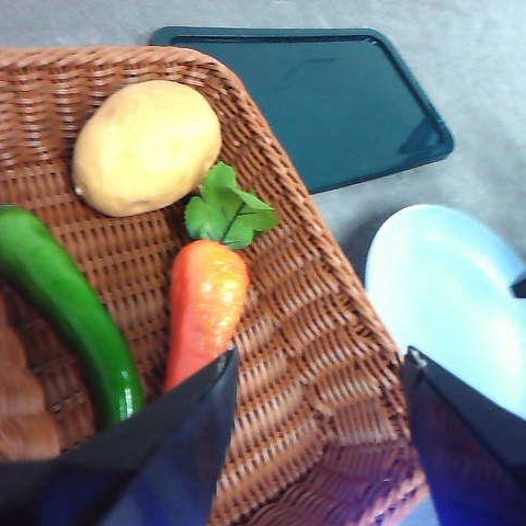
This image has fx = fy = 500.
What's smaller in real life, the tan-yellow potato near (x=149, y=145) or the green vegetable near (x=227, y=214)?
the green vegetable
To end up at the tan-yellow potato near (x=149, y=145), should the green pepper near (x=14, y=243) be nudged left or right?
right
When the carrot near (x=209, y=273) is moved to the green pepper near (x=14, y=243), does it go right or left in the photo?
left
